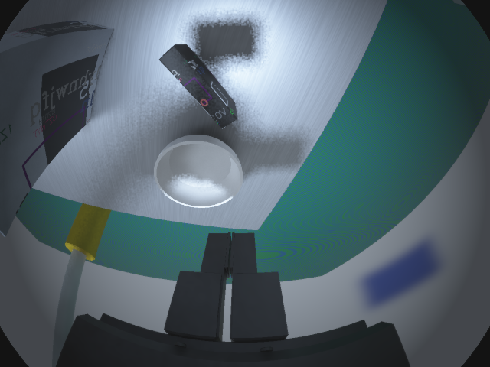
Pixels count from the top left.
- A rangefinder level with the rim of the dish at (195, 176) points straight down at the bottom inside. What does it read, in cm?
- ~1.9 centimeters
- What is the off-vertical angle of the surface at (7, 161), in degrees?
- ~0°
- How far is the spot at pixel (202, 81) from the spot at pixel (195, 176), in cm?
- ~9.8 centimeters
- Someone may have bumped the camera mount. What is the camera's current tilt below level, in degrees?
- ~45°
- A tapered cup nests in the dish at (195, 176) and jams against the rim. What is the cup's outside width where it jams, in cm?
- ~7.0 centimeters
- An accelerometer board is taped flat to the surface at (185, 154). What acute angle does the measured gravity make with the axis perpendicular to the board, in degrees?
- ~0°
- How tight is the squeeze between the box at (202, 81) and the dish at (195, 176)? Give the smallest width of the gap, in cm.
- ~1.6 centimeters
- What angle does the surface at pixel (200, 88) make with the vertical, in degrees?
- ~90°
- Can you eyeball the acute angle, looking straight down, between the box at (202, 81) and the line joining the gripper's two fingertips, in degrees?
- ~58°
